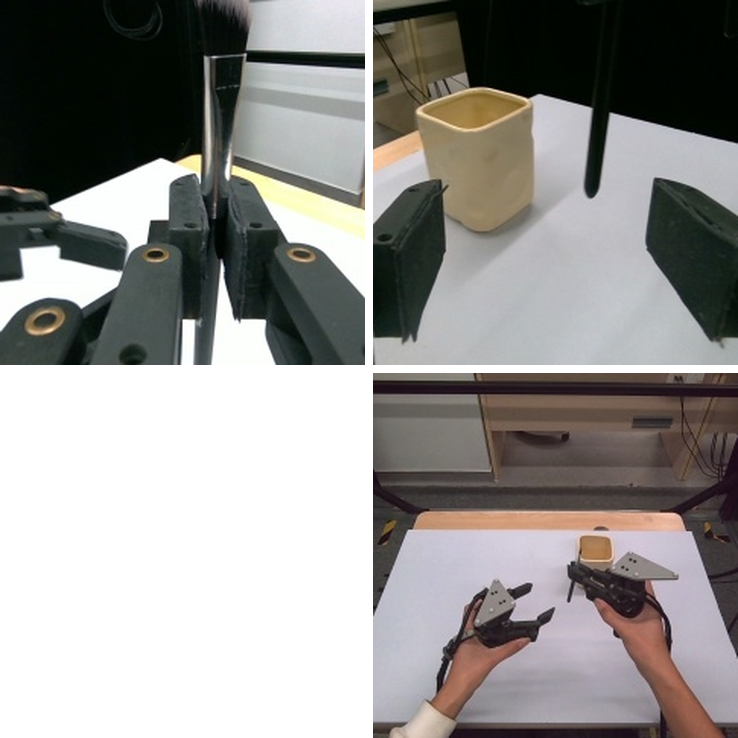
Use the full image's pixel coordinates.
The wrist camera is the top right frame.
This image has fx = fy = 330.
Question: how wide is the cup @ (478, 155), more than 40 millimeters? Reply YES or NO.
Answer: YES

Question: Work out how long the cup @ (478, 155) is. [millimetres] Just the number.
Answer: 134

